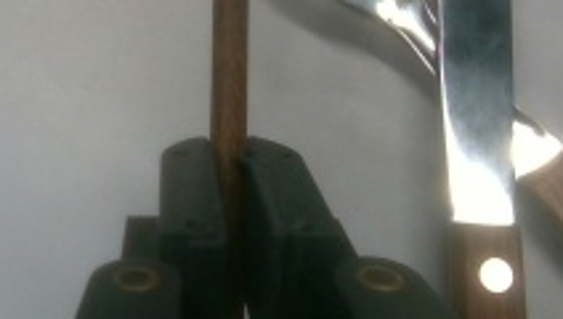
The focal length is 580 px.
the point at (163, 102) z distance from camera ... 0.134 metres
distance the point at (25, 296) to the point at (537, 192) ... 0.111 metres
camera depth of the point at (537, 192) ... 0.123 metres
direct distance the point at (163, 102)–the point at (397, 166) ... 0.054 metres
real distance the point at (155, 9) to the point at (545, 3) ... 0.088 metres
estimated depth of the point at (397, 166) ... 0.132 metres
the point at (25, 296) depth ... 0.126 metres
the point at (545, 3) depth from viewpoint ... 0.138 metres
